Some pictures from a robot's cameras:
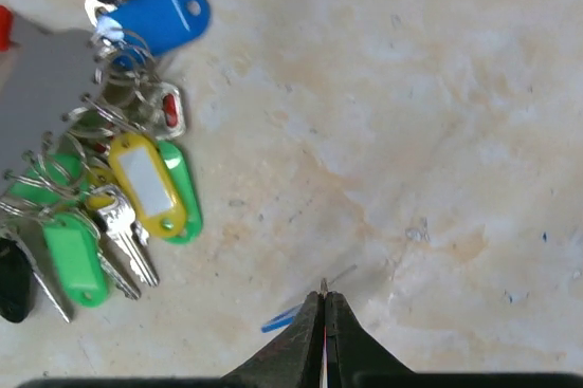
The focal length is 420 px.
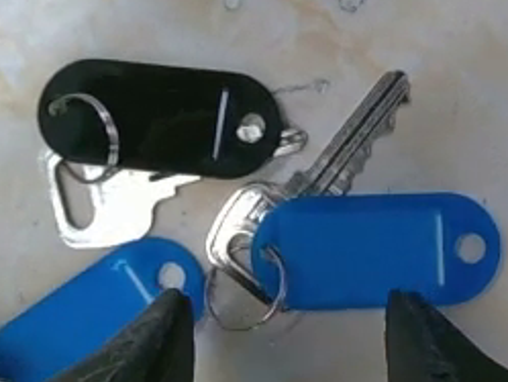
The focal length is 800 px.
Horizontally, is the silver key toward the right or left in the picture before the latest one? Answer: left
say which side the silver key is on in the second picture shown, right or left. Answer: right
